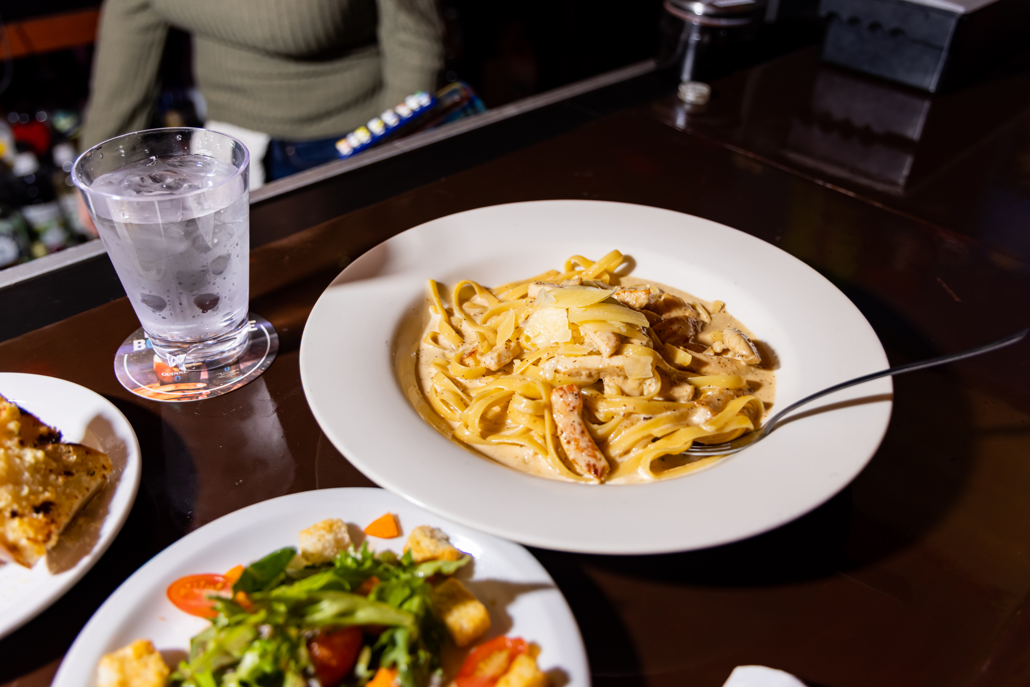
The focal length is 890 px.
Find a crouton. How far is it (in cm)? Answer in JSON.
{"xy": [459, 612], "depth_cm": 33.0}
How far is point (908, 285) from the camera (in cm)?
56.7
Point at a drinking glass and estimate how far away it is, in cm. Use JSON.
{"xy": [175, 235], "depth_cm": 42.1}
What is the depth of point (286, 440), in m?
0.438
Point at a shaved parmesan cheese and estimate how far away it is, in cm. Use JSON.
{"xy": [608, 314], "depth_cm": 45.7}
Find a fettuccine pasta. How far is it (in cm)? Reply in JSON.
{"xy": [588, 374], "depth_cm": 46.3}
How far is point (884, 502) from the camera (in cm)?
41.5
